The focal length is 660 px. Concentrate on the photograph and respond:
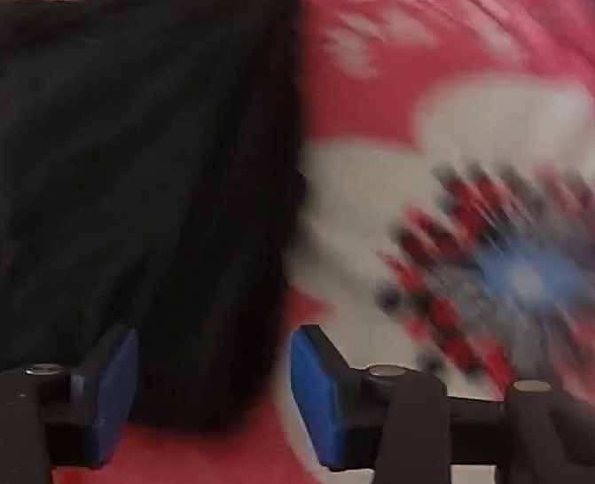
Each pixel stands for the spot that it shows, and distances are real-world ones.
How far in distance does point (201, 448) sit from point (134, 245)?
0.09 m

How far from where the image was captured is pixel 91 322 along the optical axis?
23.8cm

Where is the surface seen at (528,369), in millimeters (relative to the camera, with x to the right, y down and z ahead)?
(84, 46, 226)

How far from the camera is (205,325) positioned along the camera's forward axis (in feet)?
0.79

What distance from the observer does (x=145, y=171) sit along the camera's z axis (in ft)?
0.93

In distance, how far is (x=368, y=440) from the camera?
90 millimetres

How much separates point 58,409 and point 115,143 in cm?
22.3

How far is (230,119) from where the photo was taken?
296 mm

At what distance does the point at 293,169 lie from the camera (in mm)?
289

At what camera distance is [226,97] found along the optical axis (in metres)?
0.30

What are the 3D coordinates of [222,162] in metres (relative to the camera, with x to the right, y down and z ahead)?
(-0.032, -0.034, 0.282)

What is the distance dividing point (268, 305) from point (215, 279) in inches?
0.89

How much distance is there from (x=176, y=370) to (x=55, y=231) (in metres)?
0.09

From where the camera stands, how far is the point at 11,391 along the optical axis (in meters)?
0.08

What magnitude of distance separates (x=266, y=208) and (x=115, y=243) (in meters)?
0.06

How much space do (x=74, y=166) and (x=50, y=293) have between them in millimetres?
67

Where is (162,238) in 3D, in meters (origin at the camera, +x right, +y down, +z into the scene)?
(-0.053, -0.001, 0.258)

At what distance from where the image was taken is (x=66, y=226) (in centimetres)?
27.0
